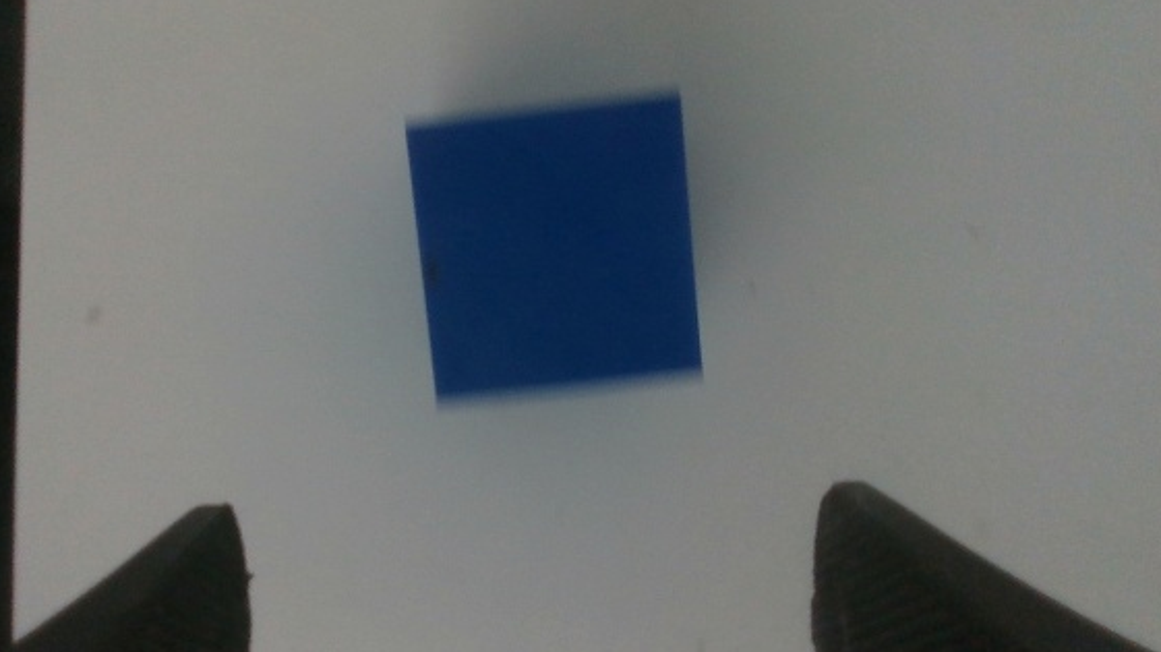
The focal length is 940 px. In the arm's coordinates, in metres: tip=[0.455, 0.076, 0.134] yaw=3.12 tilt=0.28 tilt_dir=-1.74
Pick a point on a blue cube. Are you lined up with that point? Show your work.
Blue cube: at (551, 187)
Spot straight below the gripper: (508, 420)
Gap right in the picture ~ 0.008 m
Gap up in the picture ~ 0.053 m
Picture right, in the arm's axes = (cos(yaw), sin(yaw)) = (cos(3.12), sin(3.12)) = (-1.000, 0.022)
Picture up, in the arm's axes = (-sin(yaw), cos(yaw)) = (-0.022, -1.000)
Move = gap right * picture right + gap up * picture up = 0.008 * (-1.000, 0.022) + 0.053 * (-0.022, -1.000) = (-0.009, -0.053) m
Target = tip + move = (0.455, 0.076) + (-0.009, -0.053) = (0.446, 0.023) m
Length of the move = sqrt((-0.009)**2 + (-0.053)**2) = 0.054 m
Lined up (within 0.02 m)? 0.054 >= 0.02, so no
